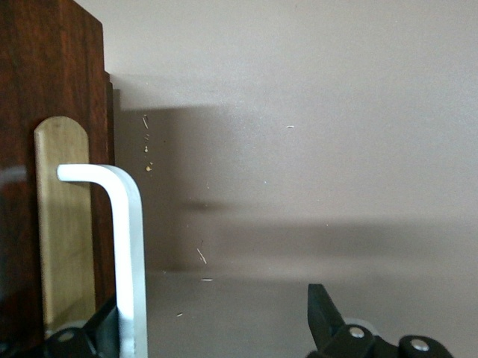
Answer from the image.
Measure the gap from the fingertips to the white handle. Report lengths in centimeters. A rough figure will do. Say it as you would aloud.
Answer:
nine centimetres
